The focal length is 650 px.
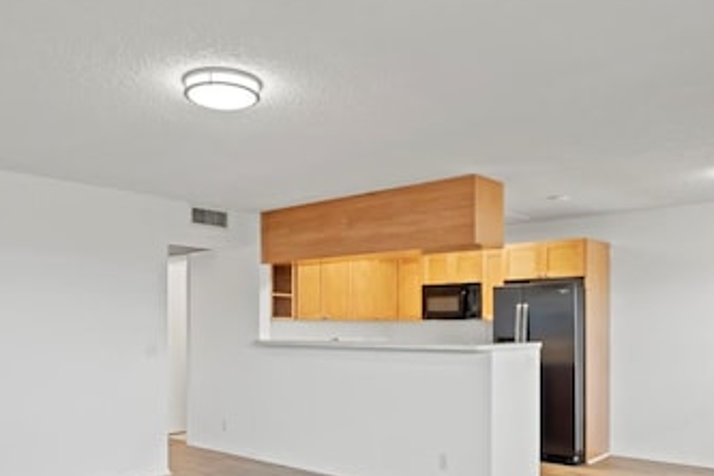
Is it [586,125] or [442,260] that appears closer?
[586,125]

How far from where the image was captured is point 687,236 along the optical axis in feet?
21.0

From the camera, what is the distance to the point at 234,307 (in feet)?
22.3

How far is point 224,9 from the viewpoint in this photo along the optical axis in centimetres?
251

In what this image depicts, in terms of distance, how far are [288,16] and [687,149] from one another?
10.0ft

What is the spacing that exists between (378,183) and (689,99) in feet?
7.88

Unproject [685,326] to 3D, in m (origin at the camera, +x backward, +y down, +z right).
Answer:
(-6.32, 0.88, 3.16)

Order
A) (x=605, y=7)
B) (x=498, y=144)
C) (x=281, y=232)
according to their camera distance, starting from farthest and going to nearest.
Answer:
(x=281, y=232) → (x=498, y=144) → (x=605, y=7)

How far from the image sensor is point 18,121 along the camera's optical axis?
3770mm

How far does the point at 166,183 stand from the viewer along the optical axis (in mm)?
5416

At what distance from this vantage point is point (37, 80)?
3.17 m

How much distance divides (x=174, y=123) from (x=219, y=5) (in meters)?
1.47

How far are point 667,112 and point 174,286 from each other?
644cm

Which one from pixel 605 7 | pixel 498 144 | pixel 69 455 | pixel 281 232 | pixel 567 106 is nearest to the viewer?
pixel 605 7

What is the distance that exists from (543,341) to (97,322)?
414 cm

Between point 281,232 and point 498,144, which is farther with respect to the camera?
point 281,232

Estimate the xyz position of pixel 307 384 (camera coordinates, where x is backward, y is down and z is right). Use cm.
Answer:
(-596, 138, -46)

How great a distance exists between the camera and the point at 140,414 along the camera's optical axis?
5.58 meters

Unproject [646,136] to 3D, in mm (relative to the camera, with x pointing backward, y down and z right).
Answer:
(-4118, -594, 1750)

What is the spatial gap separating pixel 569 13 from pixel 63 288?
14.1 feet

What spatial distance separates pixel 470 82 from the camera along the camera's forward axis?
3.22 m

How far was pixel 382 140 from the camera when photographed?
4140 mm
